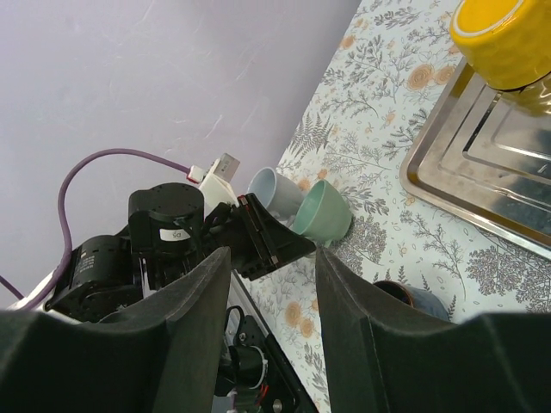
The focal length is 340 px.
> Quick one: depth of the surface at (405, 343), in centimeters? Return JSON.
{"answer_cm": 4.5}
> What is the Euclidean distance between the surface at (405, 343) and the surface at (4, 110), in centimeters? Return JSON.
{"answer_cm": 68.7}
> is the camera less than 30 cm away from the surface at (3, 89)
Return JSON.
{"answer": false}
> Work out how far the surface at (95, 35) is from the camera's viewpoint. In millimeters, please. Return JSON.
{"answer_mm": 545}
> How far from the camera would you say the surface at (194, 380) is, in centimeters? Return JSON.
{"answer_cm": 8.4}
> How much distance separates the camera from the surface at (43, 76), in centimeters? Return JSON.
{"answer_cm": 53.7}
